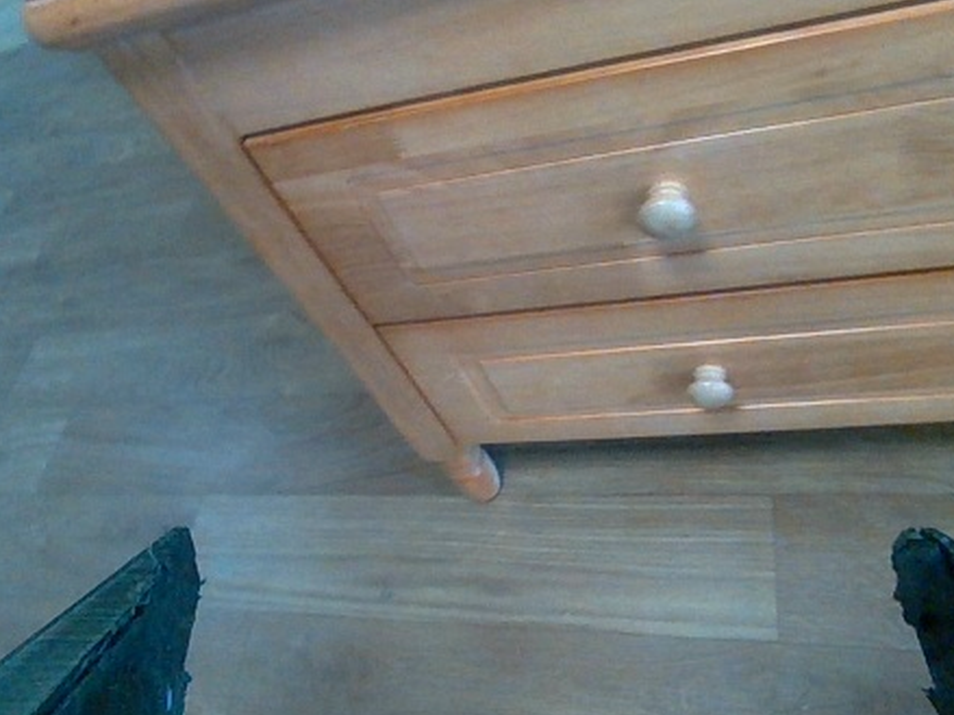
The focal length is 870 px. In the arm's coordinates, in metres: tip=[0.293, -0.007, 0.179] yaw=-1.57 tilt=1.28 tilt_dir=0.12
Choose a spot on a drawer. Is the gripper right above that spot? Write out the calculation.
Drawer: pixel (681, 183)
Spot straight below the gripper: below the picture
Error right in the picture ~ 0.030 m
Error up in the picture ~ 0.268 m
Picture right, in the arm's axes = (cos(yaw), sin(yaw)) = (cos(-1.57), sin(-1.57)) = (0.001, -1.000)
Picture up, in the arm's axes = (-sin(yaw), cos(yaw)) = (1.000, 0.001)
Move = error right * picture right + error up * picture up = 0.030 * (0.001, -1.000) + 0.268 * (1.000, 0.001) = (0.268, -0.030) m
New position = tip + move = (0.293, -0.007) + (0.268, -0.030) = (0.561, -0.037) m
Length of the move = sqrt(0.268**2 + (-0.030)**2) = 0.270 m
Lined up (within 0.02 m)? 0.270 >= 0.02, so no
